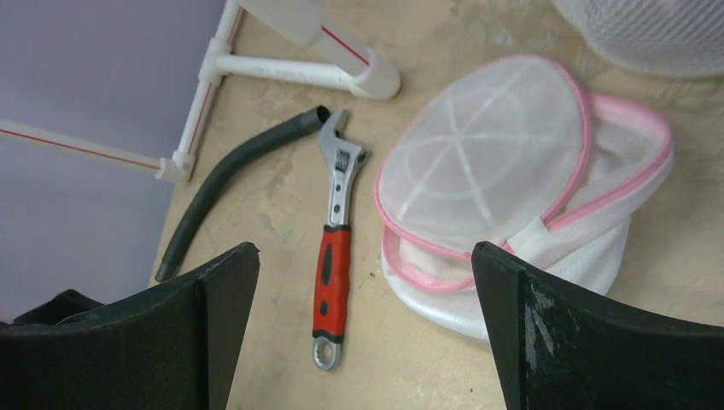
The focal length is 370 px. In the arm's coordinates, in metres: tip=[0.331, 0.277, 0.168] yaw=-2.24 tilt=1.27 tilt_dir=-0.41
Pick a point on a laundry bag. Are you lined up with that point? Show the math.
Laundry bag: pixel (526, 162)
Spot straight below the gripper: (503, 279)
Offset right in the picture ≈ 0.037 m
Offset up in the picture ≈ 0.064 m
Picture right, in the arm's axes = (cos(yaw), sin(yaw)) = (cos(-2.24), sin(-2.24)) = (-0.620, -0.784)
Picture up, in the arm's axes = (-sin(yaw), cos(yaw)) = (0.784, -0.620)
Move = offset right × picture right + offset up × picture up = 0.037 × (-0.620, -0.784) + 0.064 × (0.784, -0.620) = (0.027, -0.069) m
New position = tip + move = (0.331, 0.277) + (0.027, -0.069) = (0.358, 0.208) m
Length of the move = √(0.027² + (-0.069)²) = 0.074 m
Lined up (within 0.02 m)? 0.074 ≥ 0.02, so no
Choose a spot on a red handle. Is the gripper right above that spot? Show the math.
Red handle: pixel (333, 264)
Spot straight below the gripper: (503, 279)
Offset right in the picture ≈ -0.152 m
Offset up in the picture ≈ 0.023 m
Picture right, in the arm's axes = (cos(yaw), sin(yaw)) = (cos(-2.24), sin(-2.24)) = (-0.620, -0.784)
Picture up, in the arm's axes = (-sin(yaw), cos(yaw)) = (0.784, -0.620)
Move = offset right × picture right + offset up × picture up = -0.152 × (-0.620, -0.784) + 0.023 × (0.784, -0.620) = (0.112, 0.105) m
New position = tip + move = (0.331, 0.277) + (0.112, 0.105) = (0.443, 0.382) m
Length of the move = √(0.112² + 0.105²) = 0.154 m
Lined up (within 0.02 m)? 0.154 ≥ 0.02, so no
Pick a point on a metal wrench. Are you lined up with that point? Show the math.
Metal wrench: pixel (345, 155)
Spot straight below the gripper: (503, 279)
Offset right in the picture ≈ -0.137 m
Offset up in the picture ≈ 0.128 m
Picture right, in the arm's axes = (cos(yaw), sin(yaw)) = (cos(-2.24), sin(-2.24)) = (-0.620, -0.784)
Picture up, in the arm's axes = (-sin(yaw), cos(yaw)) = (0.784, -0.620)
Move = offset right × picture right + offset up × picture up = -0.137 × (-0.620, -0.784) + 0.128 × (0.784, -0.620) = (0.185, 0.028) m
New position = tip + move = (0.331, 0.277) + (0.185, 0.028) = (0.516, 0.305) m
Length of the move = √(0.185² + 0.028²) = 0.187 m
Lined up (within 0.02 m)? 0.187 ≥ 0.02, so no
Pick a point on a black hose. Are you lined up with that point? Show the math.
Black hose: pixel (305, 124)
Spot straight below the gripper: (503, 279)
Offset right in the picture ≈ -0.188 m
Offset up in the picture ≈ 0.176 m
Picture right, in the arm's axes = (cos(yaw), sin(yaw)) = (cos(-2.24), sin(-2.24)) = (-0.620, -0.784)
Picture up, in the arm's axes = (-sin(yaw), cos(yaw)) = (0.784, -0.620)
Move = offset right × picture right + offset up × picture up = -0.188 × (-0.620, -0.784) + 0.176 × (0.784, -0.620) = (0.255, 0.038) m
New position = tip + move = (0.331, 0.277) + (0.255, 0.038) = (0.586, 0.315) m
Length of the move = √(0.255² + 0.038²) = 0.258 m
Lined up (within 0.02 m)? 0.258 ≥ 0.02, so no
